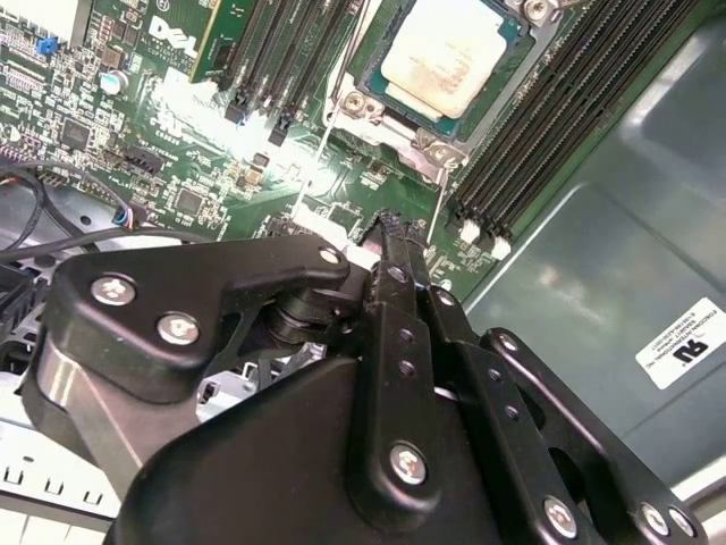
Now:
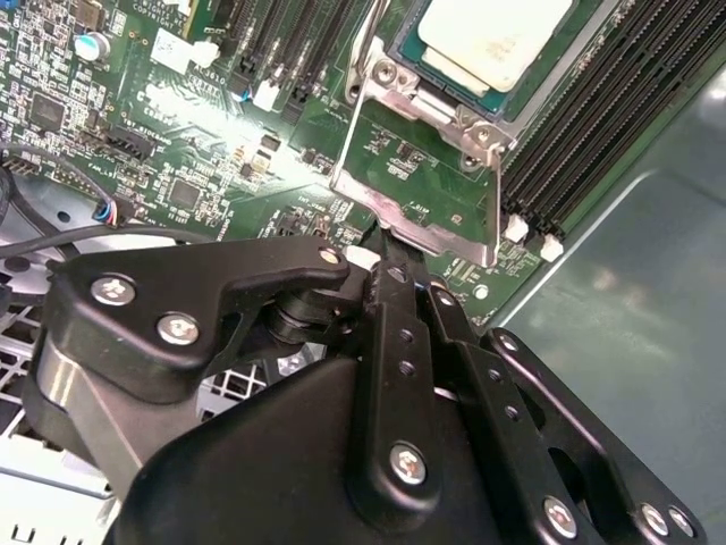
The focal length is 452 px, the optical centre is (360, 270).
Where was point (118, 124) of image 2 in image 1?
[134, 144]
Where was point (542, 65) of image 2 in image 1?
[488, 95]
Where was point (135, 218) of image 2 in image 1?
[147, 222]
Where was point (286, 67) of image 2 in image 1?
[273, 98]
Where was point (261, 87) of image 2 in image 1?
[252, 116]
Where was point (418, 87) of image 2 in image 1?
[383, 114]
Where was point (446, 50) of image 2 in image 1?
[405, 85]
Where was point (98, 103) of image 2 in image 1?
[117, 127]
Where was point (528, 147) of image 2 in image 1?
[479, 162]
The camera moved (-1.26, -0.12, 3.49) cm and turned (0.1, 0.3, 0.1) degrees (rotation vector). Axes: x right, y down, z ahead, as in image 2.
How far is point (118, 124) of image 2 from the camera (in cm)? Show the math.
In image 1: (134, 144)
Lens distortion: small
Without the rotation = (134, 144) rotated by (-0.1, -0.3, -0.1) degrees = (131, 145)
Shift in y = 145 - 124 = 21 px
Pixels from centre = 145 - 270 = -125 px
Depth = (focal length · move down - pixels from centre · move ahead) / shift = (452 · (-0.12) - (-125) · 3.49) / 21 = (-54.24 - (-436.25)) / 21 = 382.01 / 21 = 18.2 cm
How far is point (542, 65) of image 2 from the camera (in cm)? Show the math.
In image 1: (488, 95)
Lens distortion: small
Without the rotation = (488, 95) rotated by (-0.1, -0.3, -0.1) degrees = (485, 96)
Shift in x = 485 - 542 = -57 px
Pixels from centre = 485 - 360 = 125 px
Depth = (focal length · move right - pixels from centre · move ahead) / shift = (452 · (-1.26) - 125 · 3.49) / (-57) = (-569.52 - 436.25) / (-57) = -1005.77 / (-57) = 17.6 cm
